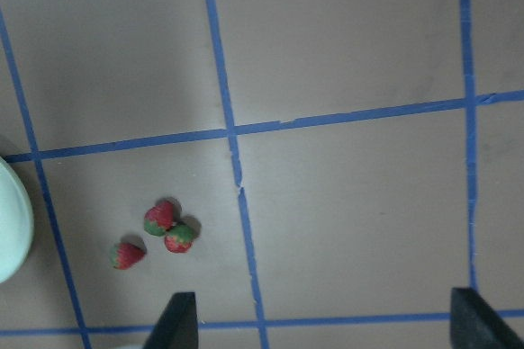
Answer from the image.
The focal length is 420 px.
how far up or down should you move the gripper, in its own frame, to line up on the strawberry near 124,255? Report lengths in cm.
9.4 down
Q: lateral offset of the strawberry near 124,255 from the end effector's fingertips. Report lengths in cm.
20.1 left
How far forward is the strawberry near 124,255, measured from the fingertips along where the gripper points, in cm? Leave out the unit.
30.1
